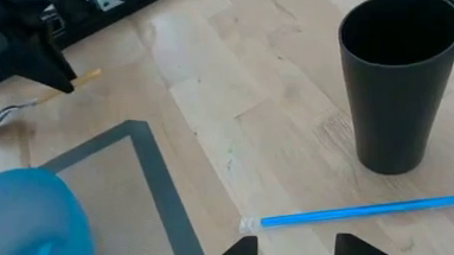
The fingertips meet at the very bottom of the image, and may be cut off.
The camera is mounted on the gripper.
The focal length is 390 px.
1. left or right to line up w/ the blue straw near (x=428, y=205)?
right
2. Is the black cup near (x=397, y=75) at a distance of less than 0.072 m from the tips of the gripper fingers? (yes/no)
no
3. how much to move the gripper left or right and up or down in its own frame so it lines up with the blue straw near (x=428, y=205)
right: 12.7 cm / down: 7.0 cm
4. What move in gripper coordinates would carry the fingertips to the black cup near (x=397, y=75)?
right: 7.4 cm / up: 3.6 cm / forward: 14.6 cm
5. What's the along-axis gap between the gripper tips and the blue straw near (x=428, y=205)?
around 18.9 cm
